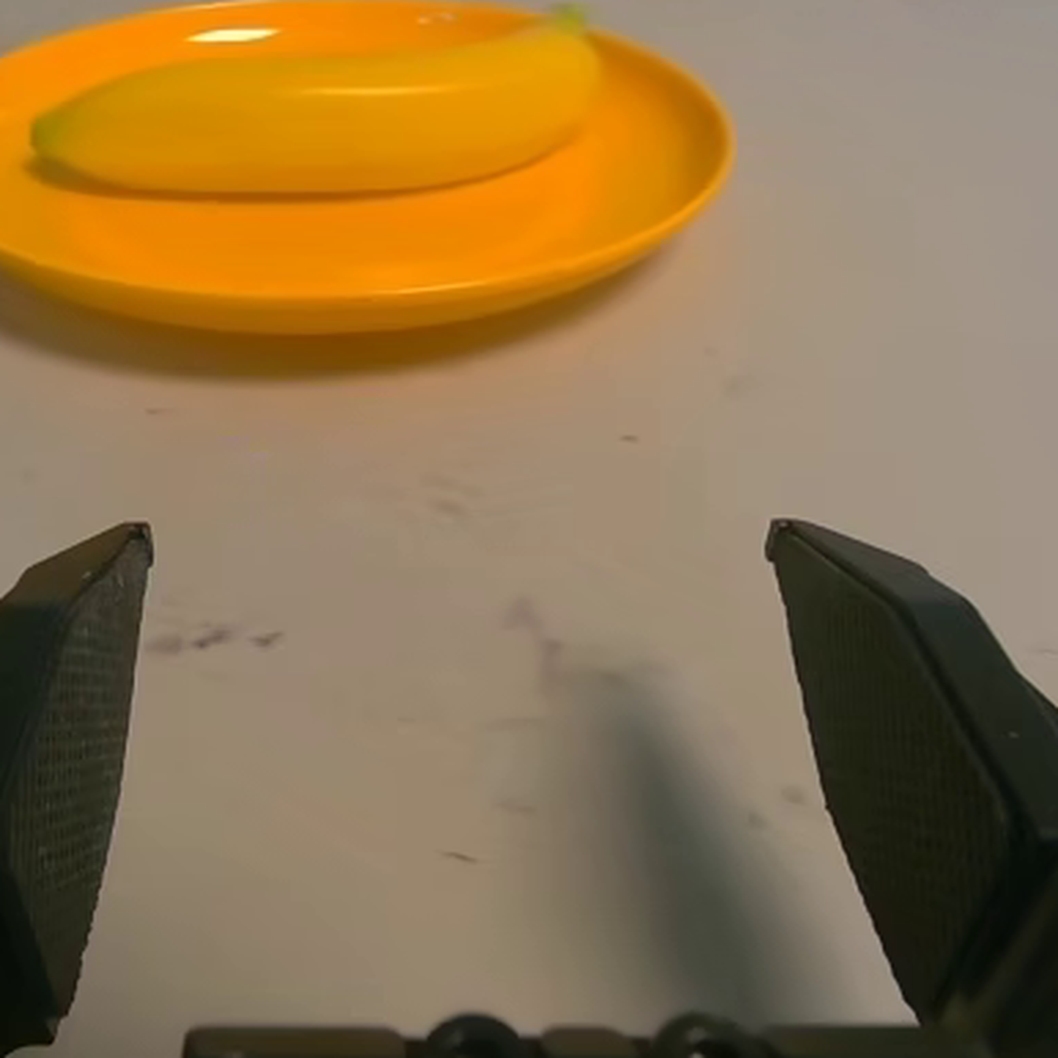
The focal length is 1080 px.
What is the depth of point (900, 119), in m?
0.311
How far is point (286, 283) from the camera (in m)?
0.236
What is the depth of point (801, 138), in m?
0.299
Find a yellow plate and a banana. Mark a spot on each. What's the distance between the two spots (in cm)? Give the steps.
Yellow plate: pixel (505, 242), depth ~ 24.7 cm
Banana: pixel (415, 119), depth ~ 25.3 cm
Gap in the image plane ~ 3.7 cm
Depth gap = 25.3 - 24.7 = 0.6 cm
Total distance = sqrt(gap in the image plane**2 + depth gap**2) = sqrt(3.7**2 + 0.6**2) = 3.7 cm
